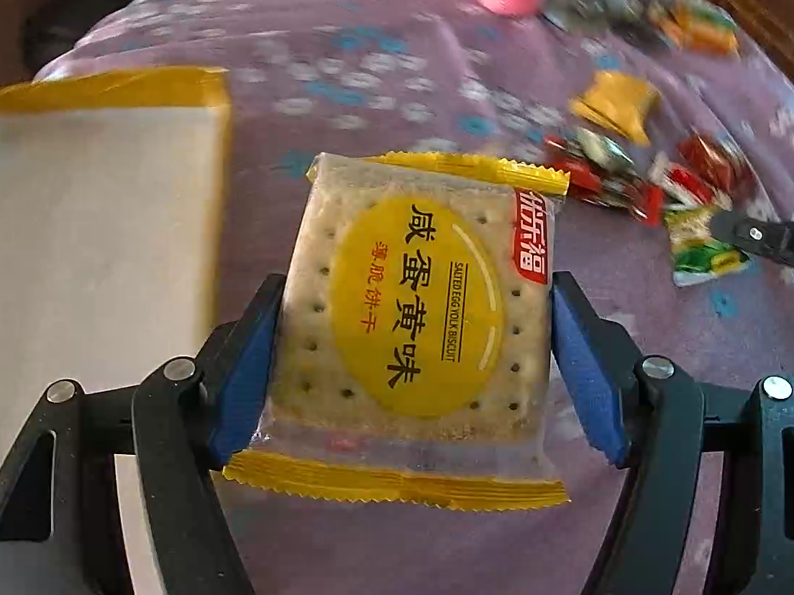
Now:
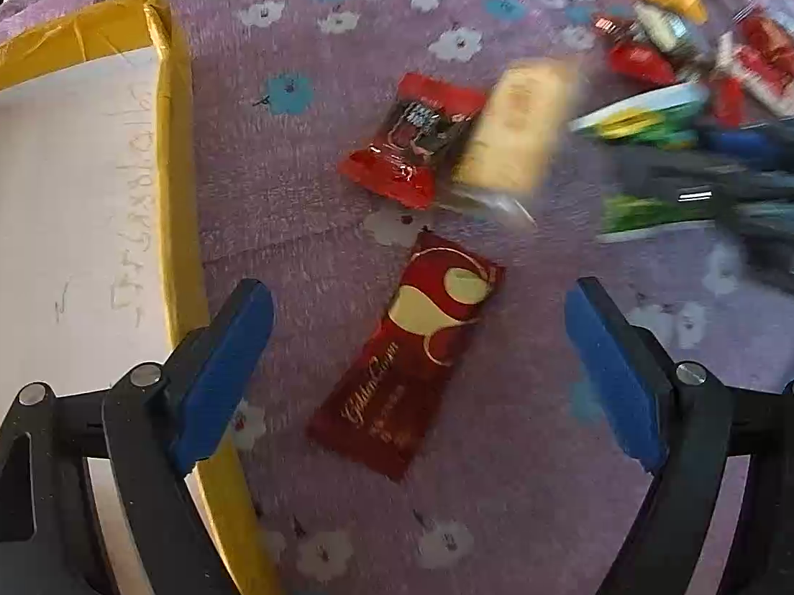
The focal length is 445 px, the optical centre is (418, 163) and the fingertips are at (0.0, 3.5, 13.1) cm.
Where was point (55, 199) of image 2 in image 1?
[116, 203]
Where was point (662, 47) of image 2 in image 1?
[596, 161]
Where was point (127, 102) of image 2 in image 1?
[187, 144]
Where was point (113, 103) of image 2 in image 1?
[175, 143]
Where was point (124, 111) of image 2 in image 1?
[183, 150]
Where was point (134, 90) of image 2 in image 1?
[194, 137]
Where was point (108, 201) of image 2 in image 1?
[159, 214]
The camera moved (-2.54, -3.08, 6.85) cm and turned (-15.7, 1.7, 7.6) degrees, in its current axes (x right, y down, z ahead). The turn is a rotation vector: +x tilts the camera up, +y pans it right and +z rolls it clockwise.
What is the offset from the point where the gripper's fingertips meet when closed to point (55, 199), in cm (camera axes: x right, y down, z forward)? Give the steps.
Same point in image 1: (116, 203)
Lens distortion: too large to triangulate
Depth by eye ≈ 15.5 cm
Right of the camera ≈ -16.8 cm
Down from the camera ≈ 1.7 cm
Offset = (right, down, depth) − fingertips = (-16.8, 1.7, 15.5) − (0.0, 3.5, 13.1) = (-16.8, -1.8, 2.4) cm
Between the fingers? no
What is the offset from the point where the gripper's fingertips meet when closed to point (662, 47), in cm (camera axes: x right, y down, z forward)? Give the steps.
Same point in image 1: (596, 161)
Lens distortion: too large to triangulate
Depth by eye ≈ 20.0 cm
Right of the camera ≈ 12.7 cm
Down from the camera ≈ -6.1 cm
Offset = (right, down, depth) − fingertips = (12.7, -6.1, 20.0) − (0.0, 3.5, 13.1) = (12.7, -9.6, 6.9) cm
Between the fingers? no
